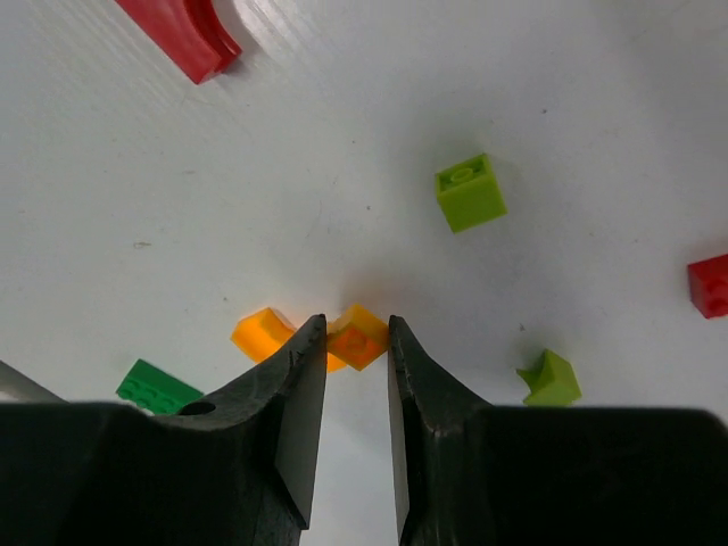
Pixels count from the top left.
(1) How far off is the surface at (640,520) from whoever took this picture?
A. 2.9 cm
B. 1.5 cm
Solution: A
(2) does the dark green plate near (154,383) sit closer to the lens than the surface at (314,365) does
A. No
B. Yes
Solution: A
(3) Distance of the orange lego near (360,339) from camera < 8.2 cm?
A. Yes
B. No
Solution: B
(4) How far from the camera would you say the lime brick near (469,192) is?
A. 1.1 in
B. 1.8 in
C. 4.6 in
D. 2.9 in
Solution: C
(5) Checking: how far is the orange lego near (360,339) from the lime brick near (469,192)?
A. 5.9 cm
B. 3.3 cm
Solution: A
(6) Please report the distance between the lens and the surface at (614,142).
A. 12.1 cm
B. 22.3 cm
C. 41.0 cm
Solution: A
